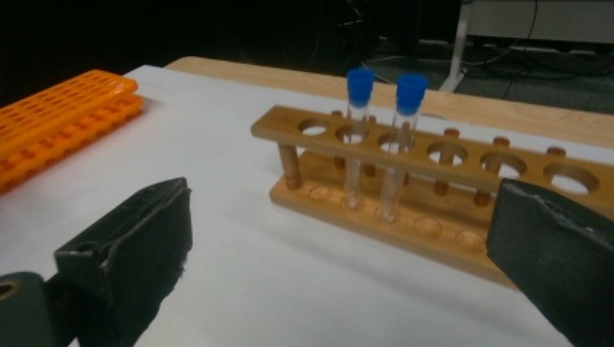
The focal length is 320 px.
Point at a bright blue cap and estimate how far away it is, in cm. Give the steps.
Position in the image: (359, 75)
Edges: (360, 68), (360, 106)
Apparent size = 106 - 68 = 38 px
Real size ≈ 2.3 cm
Distance from the camera = focal length * real size / apparent size = 320 * 2.3 / 38 = 19.4 cm
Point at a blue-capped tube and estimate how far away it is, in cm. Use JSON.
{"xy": [411, 83], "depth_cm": 17.3}
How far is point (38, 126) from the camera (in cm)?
37.4
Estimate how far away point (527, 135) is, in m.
0.314
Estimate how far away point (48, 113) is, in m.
0.396
